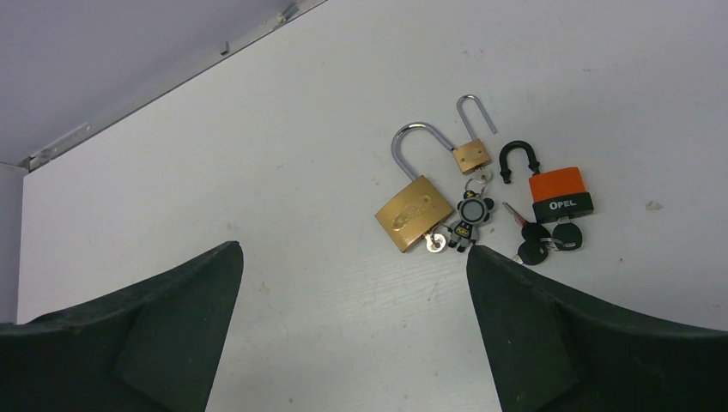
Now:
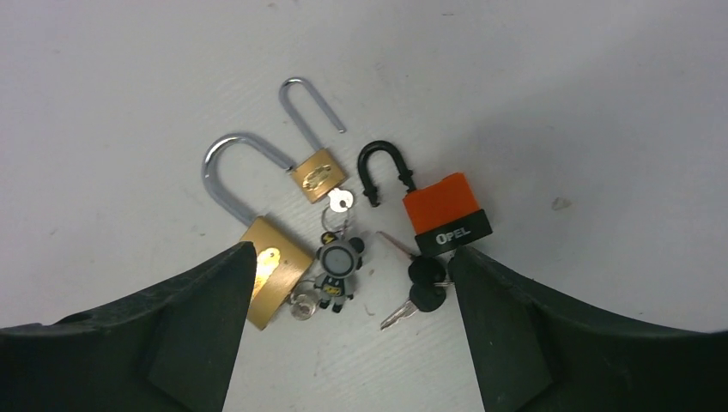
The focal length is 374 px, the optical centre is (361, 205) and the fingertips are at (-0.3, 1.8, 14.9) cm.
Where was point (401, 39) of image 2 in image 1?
[549, 81]
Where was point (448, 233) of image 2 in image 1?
[559, 202]
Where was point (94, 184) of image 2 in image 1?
[316, 141]
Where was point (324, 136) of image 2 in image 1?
[481, 133]
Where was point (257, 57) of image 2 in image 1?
[447, 81]
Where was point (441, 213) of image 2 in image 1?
[556, 189]
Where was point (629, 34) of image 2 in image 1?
out of view
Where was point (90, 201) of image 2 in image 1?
[310, 151]
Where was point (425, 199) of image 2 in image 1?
[546, 179]
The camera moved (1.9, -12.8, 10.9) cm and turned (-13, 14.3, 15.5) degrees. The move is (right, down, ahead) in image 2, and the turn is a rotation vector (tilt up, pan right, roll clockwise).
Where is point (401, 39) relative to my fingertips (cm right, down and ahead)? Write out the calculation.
In image 1: (549, 81)
Lens distortion: small
With the camera's turn undone = (549, 81) rotated by (13, -14.3, -15.5) degrees = (407, -44)
Parallax in y = -44 - 39 = -83 px
Pixels from centre = -44 - 205 = -249 px
Depth = (focal length * move down - pixels from centre * move ahead) / parallax = (374 * (-12.8) - (-249) * 10.9) / (-83) = (-4787.2 - (-2714.1)) / (-83) = -2073.1 / (-83) = 25.0 cm
Right of the camera = (x - centre x) * depth / focal length = (401 - 361) * 25.0 / 374 = 2.7 cm
Down from the camera = (y - centre y) * depth / focal length = (39 - 205) * 25.0 / 374 = -11.1 cm
From the fingertips = (right, down, depth) - fingertips = (2.7, -11.1, 25.0) - (-0.3, 1.8, 14.9) = (3.0, -12.9, 10.1) cm
Would closing now pinch that exact spot? no
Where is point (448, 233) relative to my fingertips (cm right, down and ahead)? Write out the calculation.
In image 1: (559, 202)
Lens distortion: small
With the camera's turn undone = (559, 202) rotated by (13, -14.3, -15.5) degrees = (439, 82)
Parallax in y = 82 - 233 = -151 px
Pixels from centre = 82 - 205 = -123 px
Depth = (focal length * move down - pixels from centre * move ahead) / parallax = (374 * (-12.8) - (-123) * 10.9) / (-151) = (-4787.2 - (-1340.7)) / (-151) = -3446.5 / (-151) = 22.8 cm
Right of the camera = (x - centre x) * depth / focal length = (448 - 361) * 22.8 / 374 = 5.3 cm
Down from the camera = (y - centre y) * depth / focal length = (233 - 205) * 22.8 / 374 = 1.7 cm
From the fingertips = (right, down, depth) - fingertips = (5.3, 1.7, 22.8) - (-0.3, 1.8, 14.9) = (5.6, -0.1, 7.9) cm
Would closing now pinch that exact spot? no
